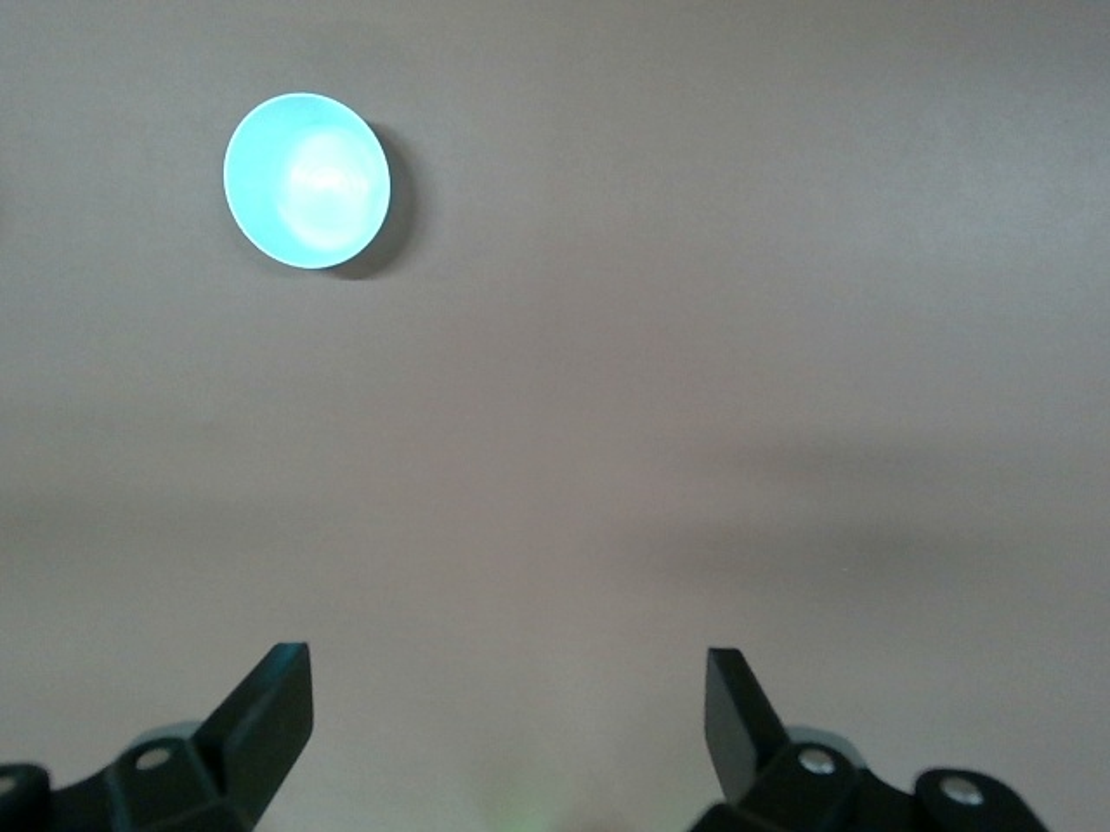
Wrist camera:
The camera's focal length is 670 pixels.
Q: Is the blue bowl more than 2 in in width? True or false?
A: True.
